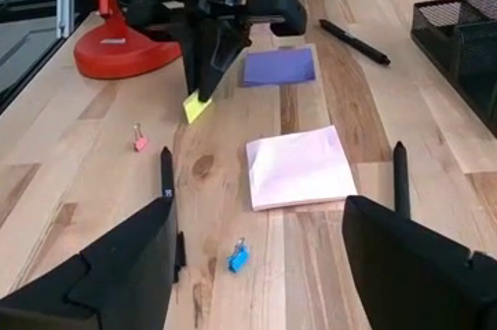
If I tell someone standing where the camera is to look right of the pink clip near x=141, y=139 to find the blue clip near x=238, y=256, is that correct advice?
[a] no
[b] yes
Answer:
b
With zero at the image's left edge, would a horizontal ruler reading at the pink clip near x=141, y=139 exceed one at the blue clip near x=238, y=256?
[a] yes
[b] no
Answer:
b
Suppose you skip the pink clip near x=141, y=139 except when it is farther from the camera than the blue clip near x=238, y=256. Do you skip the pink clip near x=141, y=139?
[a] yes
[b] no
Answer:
b
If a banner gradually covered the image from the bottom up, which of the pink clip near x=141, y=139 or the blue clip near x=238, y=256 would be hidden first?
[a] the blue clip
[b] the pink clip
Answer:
a
